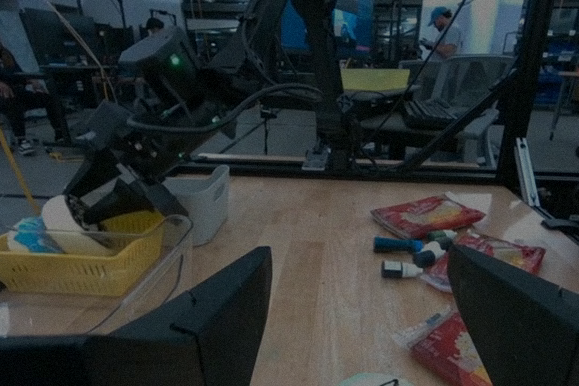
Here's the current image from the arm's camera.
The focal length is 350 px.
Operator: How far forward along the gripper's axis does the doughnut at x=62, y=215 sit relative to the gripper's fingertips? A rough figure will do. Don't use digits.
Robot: twenty-four centimetres
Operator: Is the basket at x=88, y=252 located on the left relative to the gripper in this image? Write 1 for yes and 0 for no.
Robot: 1
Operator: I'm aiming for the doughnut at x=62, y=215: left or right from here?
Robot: left
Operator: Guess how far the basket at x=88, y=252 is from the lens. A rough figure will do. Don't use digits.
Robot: thirty-seven centimetres
